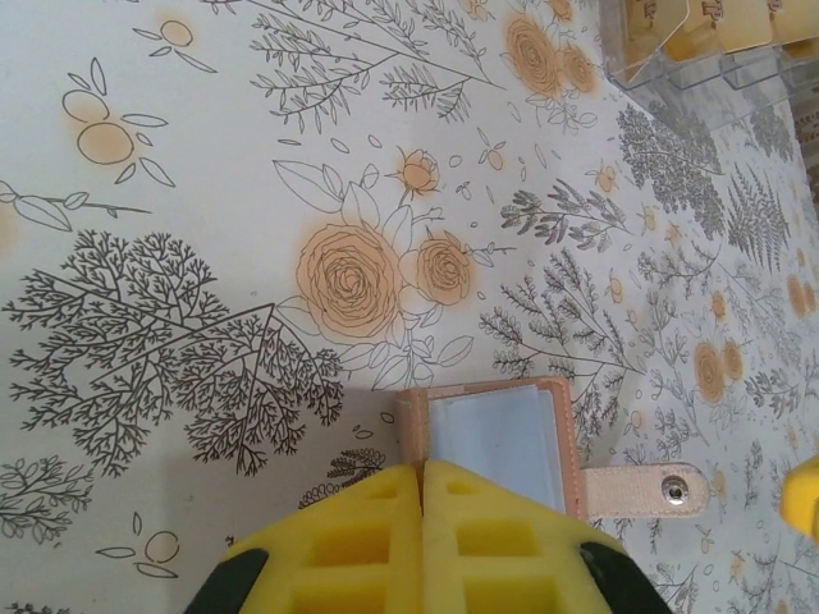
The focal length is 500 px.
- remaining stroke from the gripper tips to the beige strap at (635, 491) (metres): 0.083
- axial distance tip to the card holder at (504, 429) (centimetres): 7.4
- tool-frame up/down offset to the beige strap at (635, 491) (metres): 0.087 down
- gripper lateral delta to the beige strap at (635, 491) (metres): 0.090 right
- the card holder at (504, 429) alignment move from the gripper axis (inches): 1.2 right, then 1.8 down
